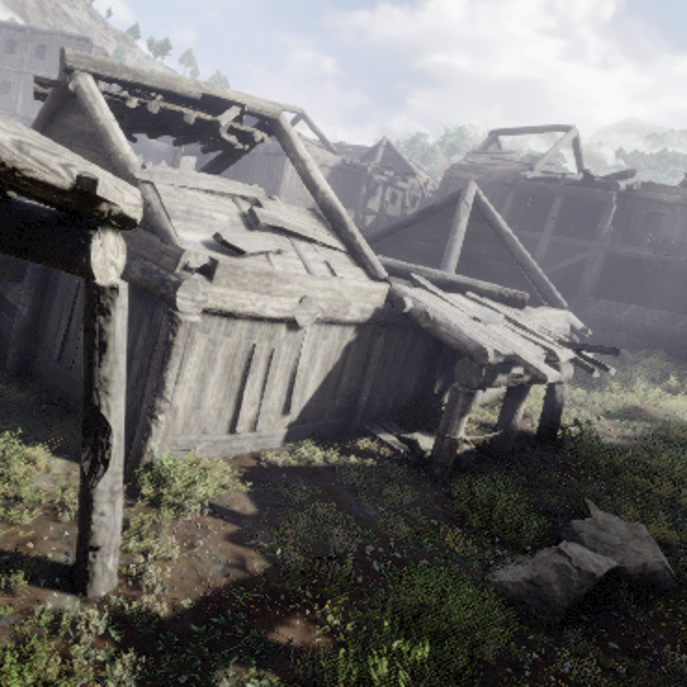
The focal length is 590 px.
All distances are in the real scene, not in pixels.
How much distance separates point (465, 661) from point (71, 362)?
791cm

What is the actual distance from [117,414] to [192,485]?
2.98 m

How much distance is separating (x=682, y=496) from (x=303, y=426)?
302 inches

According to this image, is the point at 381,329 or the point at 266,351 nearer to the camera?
the point at 266,351

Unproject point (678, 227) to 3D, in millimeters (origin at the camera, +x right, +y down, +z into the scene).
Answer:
(14648, -5186, 29055)

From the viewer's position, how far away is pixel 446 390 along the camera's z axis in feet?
45.7

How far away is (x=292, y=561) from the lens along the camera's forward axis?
302 inches

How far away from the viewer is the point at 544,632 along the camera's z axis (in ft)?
25.2

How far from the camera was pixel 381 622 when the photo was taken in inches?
269

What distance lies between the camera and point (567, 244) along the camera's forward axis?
31.7 meters

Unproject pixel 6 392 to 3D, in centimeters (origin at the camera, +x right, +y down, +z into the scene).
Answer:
(-611, 89, 998)

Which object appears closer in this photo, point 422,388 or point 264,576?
point 264,576

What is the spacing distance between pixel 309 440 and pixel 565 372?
6.46m

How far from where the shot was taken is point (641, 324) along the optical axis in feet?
88.3

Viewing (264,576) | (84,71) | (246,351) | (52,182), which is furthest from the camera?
(84,71)

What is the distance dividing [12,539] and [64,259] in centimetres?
362

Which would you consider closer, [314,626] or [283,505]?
[314,626]

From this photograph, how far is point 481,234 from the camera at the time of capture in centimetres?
2100

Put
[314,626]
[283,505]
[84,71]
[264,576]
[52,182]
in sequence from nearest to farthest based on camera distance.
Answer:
[52,182] < [314,626] < [264,576] < [283,505] < [84,71]

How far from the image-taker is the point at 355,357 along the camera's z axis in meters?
12.2

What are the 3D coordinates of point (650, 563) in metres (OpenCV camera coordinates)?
(4.34, 3.18, 9.35)

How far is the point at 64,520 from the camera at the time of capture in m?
7.11

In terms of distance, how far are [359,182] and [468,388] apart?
107ft
